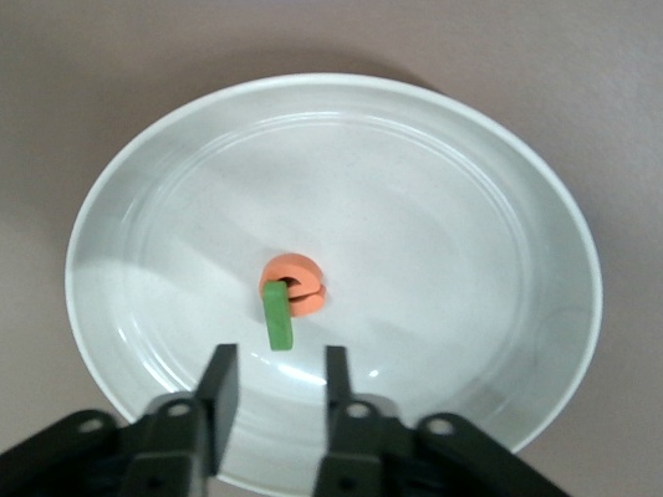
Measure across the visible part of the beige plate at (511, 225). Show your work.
True size ≈ 19.0 cm
Edge pixels: (73, 332), (586, 223)
Size in pixels = sqrt((586 - 73)^2 + (332 - 223)^2) = 524 px
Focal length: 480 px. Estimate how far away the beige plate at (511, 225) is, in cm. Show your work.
Distance from the camera = focal length * true size / size in pixels = 480 * 19.0 / 524 = 17.4 cm
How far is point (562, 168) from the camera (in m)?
0.173
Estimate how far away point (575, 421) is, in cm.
22.4
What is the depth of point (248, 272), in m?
0.194
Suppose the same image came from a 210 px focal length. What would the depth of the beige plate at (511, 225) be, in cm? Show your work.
Distance from the camera = focal length * true size / size in pixels = 210 * 19.0 / 524 = 7.6 cm
